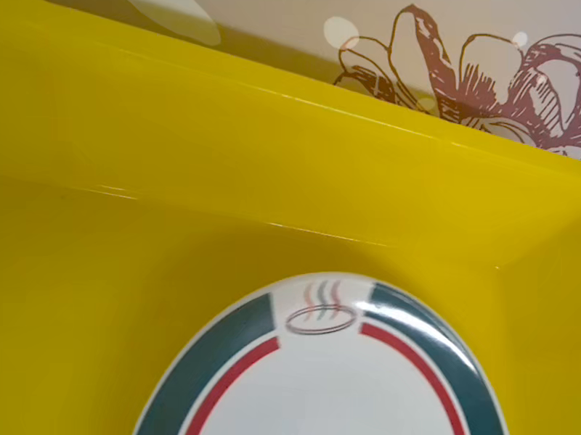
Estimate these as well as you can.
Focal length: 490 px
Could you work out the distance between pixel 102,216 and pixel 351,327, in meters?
0.125 meters
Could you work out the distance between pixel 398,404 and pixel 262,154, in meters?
0.125 meters
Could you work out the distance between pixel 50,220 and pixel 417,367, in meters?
0.179 meters
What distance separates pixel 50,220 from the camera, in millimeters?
240 millimeters
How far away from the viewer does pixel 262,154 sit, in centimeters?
22.1 centimeters
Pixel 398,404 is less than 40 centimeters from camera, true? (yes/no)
yes
